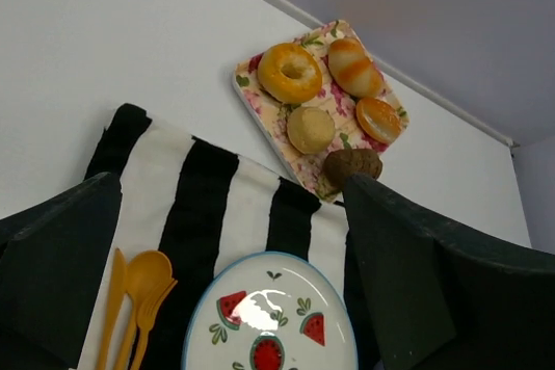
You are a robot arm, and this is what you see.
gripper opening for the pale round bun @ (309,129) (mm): 63
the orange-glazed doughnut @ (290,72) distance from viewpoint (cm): 53.9
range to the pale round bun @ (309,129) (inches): 19.7
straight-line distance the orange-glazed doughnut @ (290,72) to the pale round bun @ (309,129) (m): 0.087
